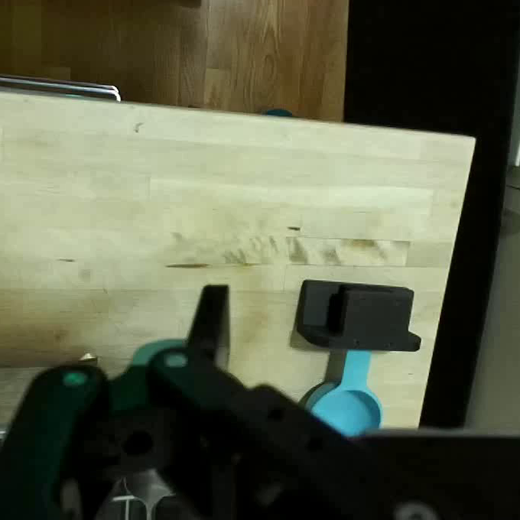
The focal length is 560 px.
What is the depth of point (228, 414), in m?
0.091
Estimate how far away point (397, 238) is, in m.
0.475
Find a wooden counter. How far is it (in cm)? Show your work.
Position in the image: (46, 221)
Edge pixels: (100, 359), (126, 103)
Apparent size = √((126 - 100)² + (359 - 103)²) = 257 px
True size ≈ 19.8 cm
Depth = focal length · true size / apparent size = 560 · 19.8 / 257 = 43.1 cm
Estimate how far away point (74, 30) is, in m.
1.172
